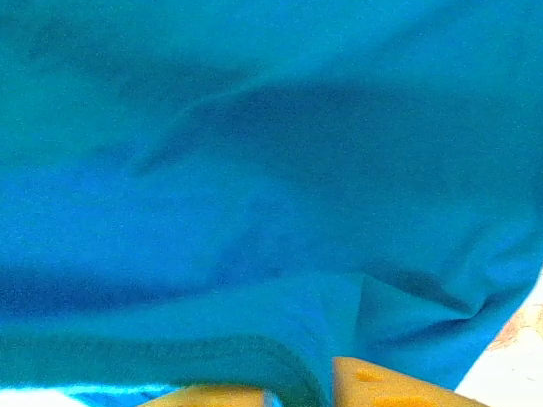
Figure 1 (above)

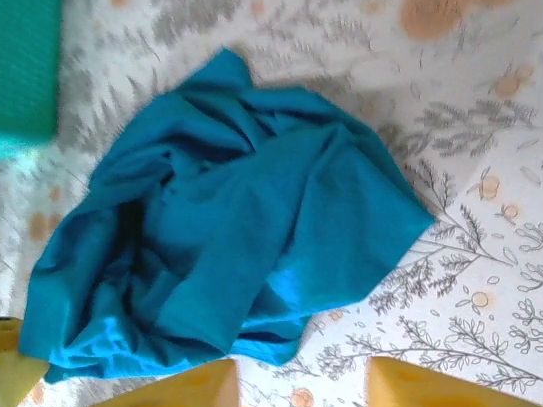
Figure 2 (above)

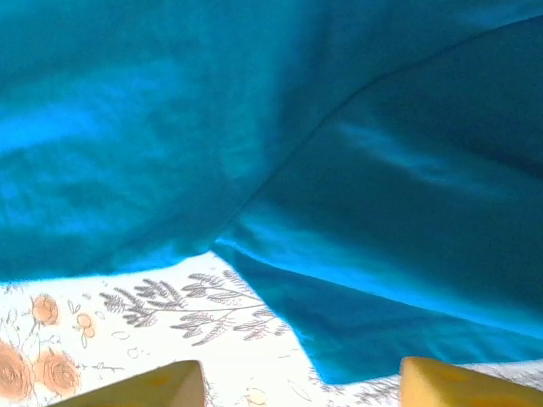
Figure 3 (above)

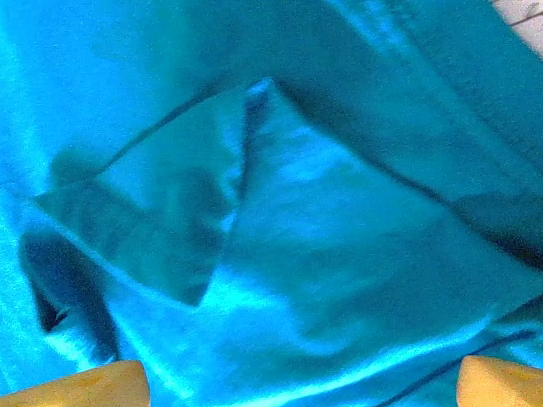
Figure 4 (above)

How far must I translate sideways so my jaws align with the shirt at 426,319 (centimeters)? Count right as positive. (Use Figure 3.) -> +4.9
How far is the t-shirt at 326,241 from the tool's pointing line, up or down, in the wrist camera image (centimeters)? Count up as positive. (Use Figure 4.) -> +1.8
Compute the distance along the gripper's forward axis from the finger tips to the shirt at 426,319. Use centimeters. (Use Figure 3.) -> 5.3
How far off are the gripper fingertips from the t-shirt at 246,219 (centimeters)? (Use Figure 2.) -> 14.8
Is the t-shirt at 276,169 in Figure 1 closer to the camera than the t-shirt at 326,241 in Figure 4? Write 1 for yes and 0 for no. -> 0
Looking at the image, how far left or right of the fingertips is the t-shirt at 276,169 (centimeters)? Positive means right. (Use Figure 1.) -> -1.4
